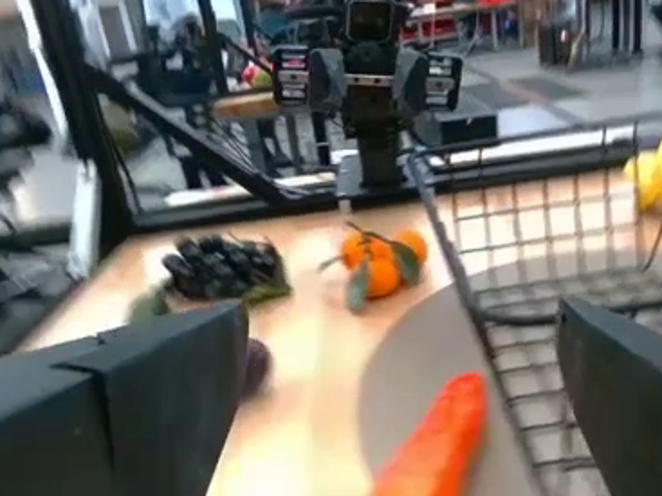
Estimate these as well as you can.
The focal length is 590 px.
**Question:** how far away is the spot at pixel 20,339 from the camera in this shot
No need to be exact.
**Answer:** 53 cm

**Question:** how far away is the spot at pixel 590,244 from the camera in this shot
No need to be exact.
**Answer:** 55 cm

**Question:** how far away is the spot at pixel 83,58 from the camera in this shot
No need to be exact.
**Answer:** 69 cm

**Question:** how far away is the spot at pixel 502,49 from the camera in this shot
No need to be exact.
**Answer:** 438 cm

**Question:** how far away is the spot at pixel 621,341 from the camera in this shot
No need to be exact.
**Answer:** 8 cm

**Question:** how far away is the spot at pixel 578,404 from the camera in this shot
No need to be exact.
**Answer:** 10 cm

